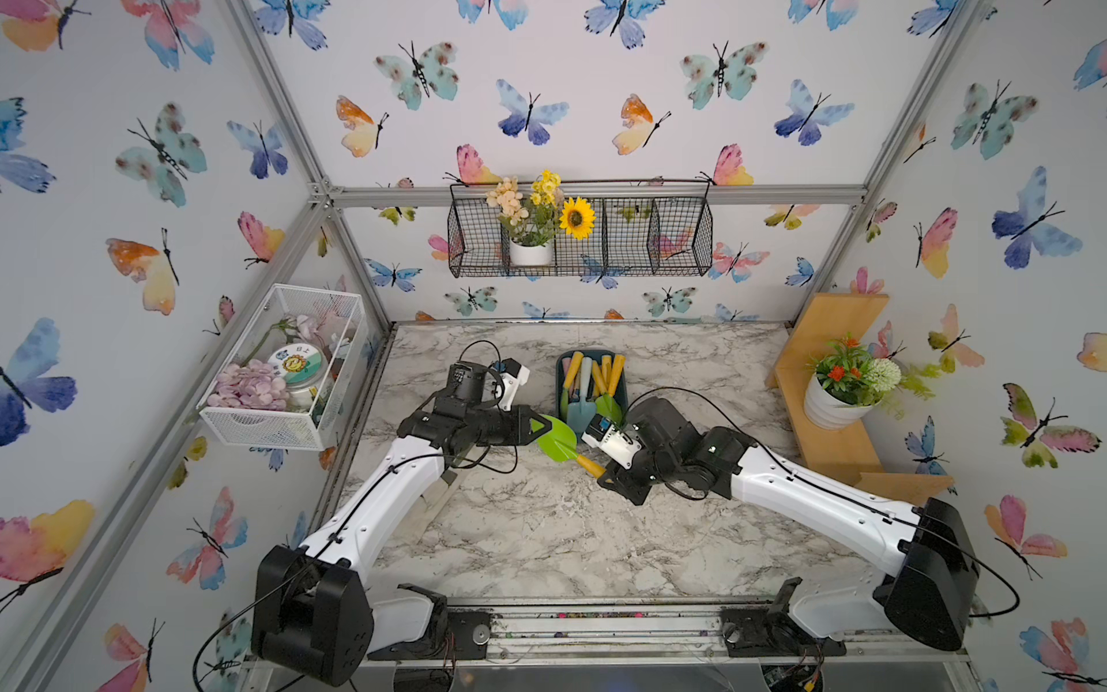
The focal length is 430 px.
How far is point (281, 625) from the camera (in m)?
0.408
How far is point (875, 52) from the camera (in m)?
0.769
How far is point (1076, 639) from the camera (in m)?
0.569
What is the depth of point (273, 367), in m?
0.653
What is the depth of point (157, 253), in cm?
61.7
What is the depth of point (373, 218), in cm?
101.0
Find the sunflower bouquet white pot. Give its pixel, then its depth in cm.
(534, 214), 87.9 cm
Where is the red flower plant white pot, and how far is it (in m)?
(843, 387), 0.832 m
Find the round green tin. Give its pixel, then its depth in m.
(300, 365), 0.667 m
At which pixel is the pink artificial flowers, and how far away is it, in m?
(255, 384), 0.608 m
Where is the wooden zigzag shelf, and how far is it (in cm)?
(808, 321), 92.1 cm
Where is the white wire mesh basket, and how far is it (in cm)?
(289, 376), 65.3 cm
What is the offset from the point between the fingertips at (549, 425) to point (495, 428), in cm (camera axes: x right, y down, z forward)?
-8.1, -1.0, -10.6
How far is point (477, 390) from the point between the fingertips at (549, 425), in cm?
18.7
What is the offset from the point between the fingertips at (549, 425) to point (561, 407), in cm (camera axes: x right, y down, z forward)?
1.8, -1.6, 19.0
